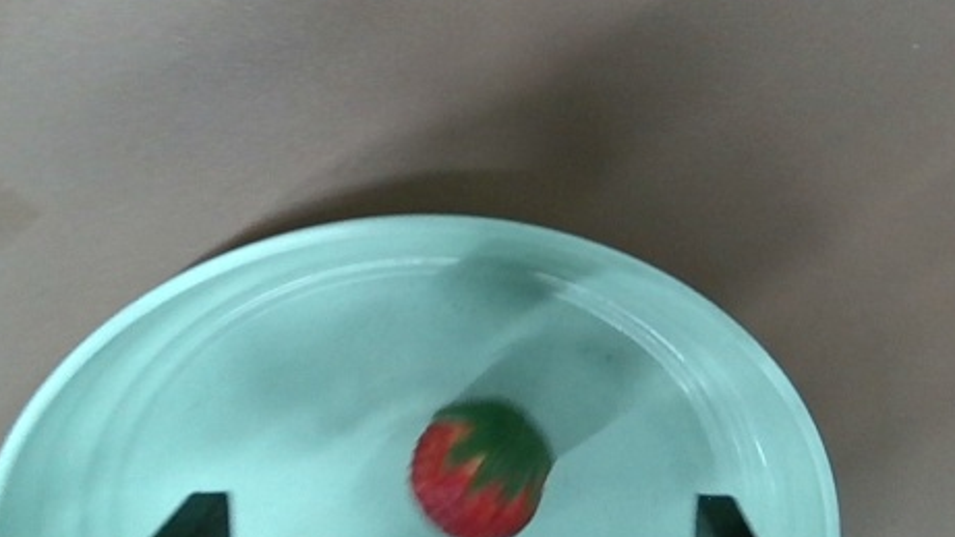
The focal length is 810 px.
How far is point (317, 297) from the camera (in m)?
0.180
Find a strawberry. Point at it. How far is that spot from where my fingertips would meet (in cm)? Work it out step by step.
Where the fingertips would meet: pixel (465, 514), depth ≈ 16.4 cm
Strawberry: pixel (483, 461), depth ≈ 17.4 cm
Ahead = object depth − fingertip depth = 17.4 − 16.4 = 1.0 cm
Right of the fingertips ≈ 0.3 cm
Down from the fingertips ≈ -0.8 cm
Straight-line distance = √(ahead² + right² + down²) = √(1.0² + 0.3² + (-0.8)²) = 1.3 cm
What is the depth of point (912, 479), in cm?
21.8
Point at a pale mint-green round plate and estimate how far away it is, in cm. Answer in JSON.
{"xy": [276, 378], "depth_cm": 18.8}
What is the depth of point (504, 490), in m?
0.174
